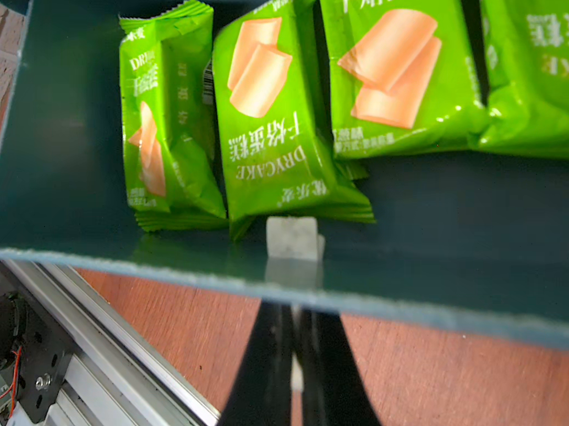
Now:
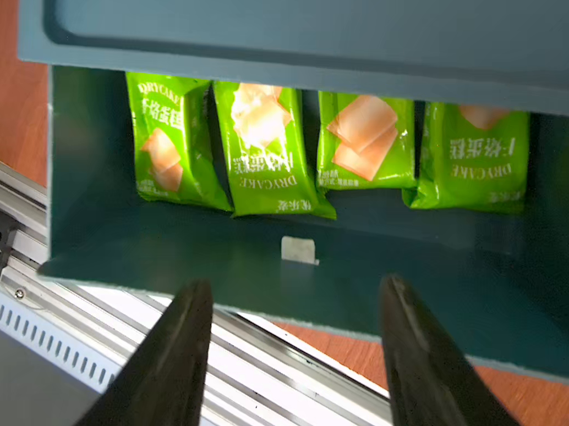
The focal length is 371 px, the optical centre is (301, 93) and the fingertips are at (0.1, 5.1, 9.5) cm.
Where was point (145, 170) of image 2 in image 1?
[135, 174]
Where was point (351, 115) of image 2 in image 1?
[373, 44]
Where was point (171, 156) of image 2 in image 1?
[150, 132]
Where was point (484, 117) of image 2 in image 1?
out of view
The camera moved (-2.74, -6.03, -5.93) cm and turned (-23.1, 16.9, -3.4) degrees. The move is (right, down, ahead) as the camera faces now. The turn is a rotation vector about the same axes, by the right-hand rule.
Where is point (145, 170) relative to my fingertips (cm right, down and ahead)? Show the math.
In image 1: (135, 174)
Lens distortion: small
Corrected for the turn = (135, 174) rotated by (23.1, -16.9, 3.4) degrees = (-23, 6)
Parallax in x = -23 - 145 = -168 px
Pixels from centre = -23 - 301 = -324 px
Depth = (focal length * move right - pixels from centre * move ahead) / parallax = (371 * (-2.74) - (-324) * (-5.93)) / (-168) = (-1016.54 - 1921.32) / (-168) = -2937.86 / (-168) = 17.5 cm
Right of the camera: about -7.4 cm
Down from the camera: about 3.4 cm
Offset = (right, down, depth) - fingertips = (-7.4, 3.4, 17.5) - (0.1, 5.1, 9.5) = (-7.5, -1.7, 8.0) cm
Between the fingers? no
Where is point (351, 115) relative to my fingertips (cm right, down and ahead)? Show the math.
In image 1: (373, 44)
Lens distortion: small
Corrected for the turn = (373, 44) rotated by (23.1, -16.9, 3.4) degrees = (272, -124)
Parallax in y = -124 - 115 = -239 px
Pixels from centre = -124 - 93 = -217 px
Depth = (focal length * move down - pixels from centre * move ahead) / parallax = (371 * (-6.03) - (-217) * (-5.93)) / (-239) = (-2237.13 - 1286.81) / (-239) = -3523.94 / (-239) = 14.7 cm
Right of the camera = (x - centre x) * depth / focal length = (351 - 301) * 14.7 / 371 = 2.0 cm
Down from the camera = (y - centre y) * depth / focal length = (115 - 93) * 14.7 / 371 = 0.9 cm
Offset = (right, down, depth) - fingertips = (2.0, 0.9, 14.7) - (0.1, 5.1, 9.5) = (1.9, -4.2, 5.2) cm
Between the fingers? no
